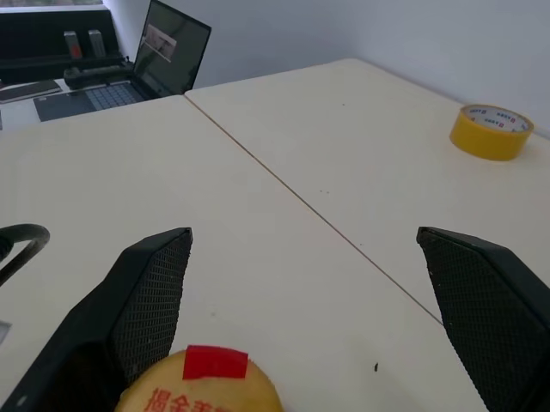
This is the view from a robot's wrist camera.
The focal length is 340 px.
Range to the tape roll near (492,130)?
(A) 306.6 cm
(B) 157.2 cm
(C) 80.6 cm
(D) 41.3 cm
(D) 41.3 cm
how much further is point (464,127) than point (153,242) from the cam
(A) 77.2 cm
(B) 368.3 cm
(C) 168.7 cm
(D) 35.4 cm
(D) 35.4 cm
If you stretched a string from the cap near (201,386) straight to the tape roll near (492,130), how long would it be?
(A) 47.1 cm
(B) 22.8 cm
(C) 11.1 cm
(A) 47.1 cm
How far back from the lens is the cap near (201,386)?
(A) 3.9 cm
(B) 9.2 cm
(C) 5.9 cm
(C) 5.9 cm
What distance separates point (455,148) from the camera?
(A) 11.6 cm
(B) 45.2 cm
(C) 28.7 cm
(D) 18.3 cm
(B) 45.2 cm
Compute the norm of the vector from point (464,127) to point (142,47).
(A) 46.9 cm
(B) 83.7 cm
(B) 83.7 cm
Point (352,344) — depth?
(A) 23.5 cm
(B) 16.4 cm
(A) 23.5 cm
